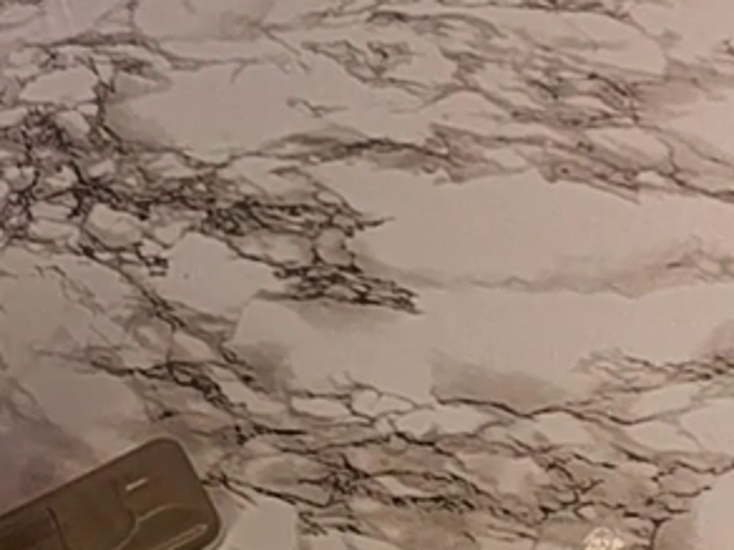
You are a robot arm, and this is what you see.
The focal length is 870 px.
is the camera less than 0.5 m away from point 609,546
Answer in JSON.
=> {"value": true}
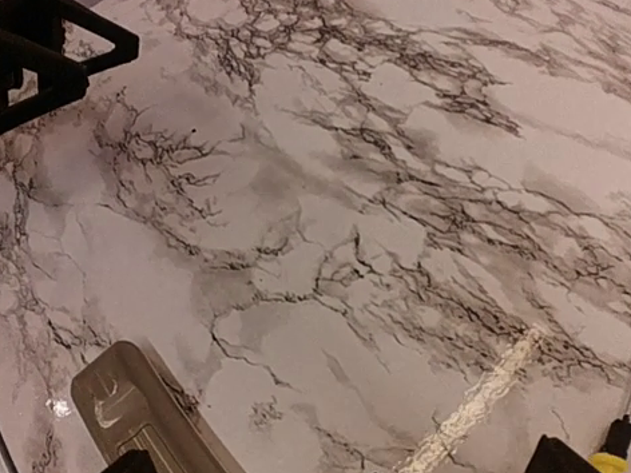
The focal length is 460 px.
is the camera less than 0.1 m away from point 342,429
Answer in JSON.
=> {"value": false}
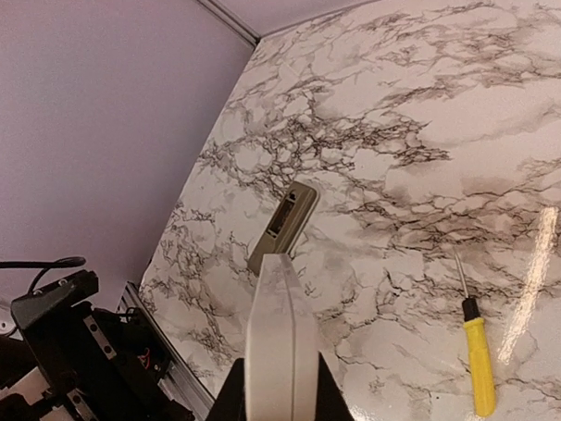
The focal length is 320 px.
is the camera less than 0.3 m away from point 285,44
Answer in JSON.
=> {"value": false}
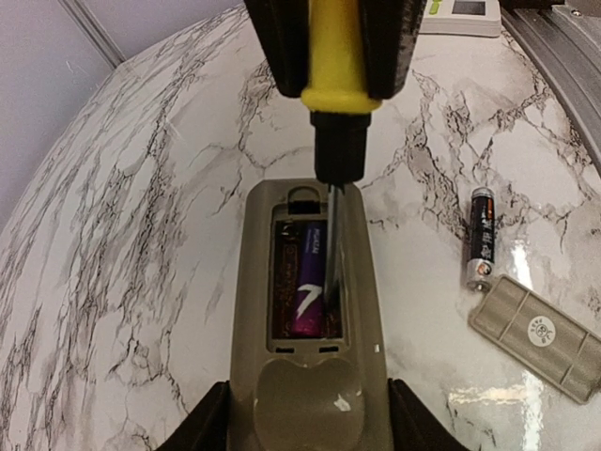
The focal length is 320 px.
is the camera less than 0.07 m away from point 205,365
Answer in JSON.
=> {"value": false}
